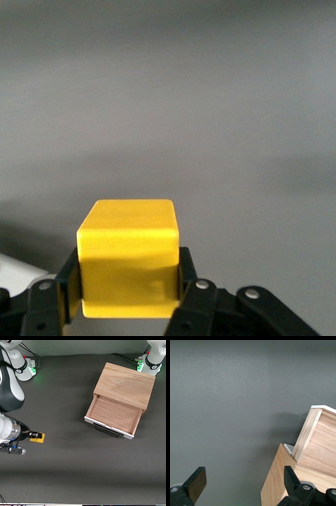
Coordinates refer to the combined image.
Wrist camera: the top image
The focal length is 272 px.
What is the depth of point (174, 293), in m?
0.14
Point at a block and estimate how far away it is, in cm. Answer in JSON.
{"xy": [127, 255], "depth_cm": 13.3}
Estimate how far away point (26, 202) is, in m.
0.52
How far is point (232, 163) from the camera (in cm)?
41.2
